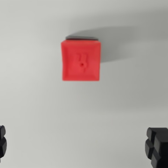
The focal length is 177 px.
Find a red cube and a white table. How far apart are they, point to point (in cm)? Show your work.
Red cube: pixel (81, 61), depth ≈ 24.9 cm
White table: pixel (17, 87), depth ≈ 36.9 cm
Difference across the image ≈ 13.6 cm
Depth difference = 36.9 − 24.9 = 12.0 cm
Straight-line distance = √(difference across the image² + depth difference²) = √(13.6² + 12.0²) = 18.1 cm
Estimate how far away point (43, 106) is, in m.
0.381
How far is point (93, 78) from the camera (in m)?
0.252
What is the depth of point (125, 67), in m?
0.356
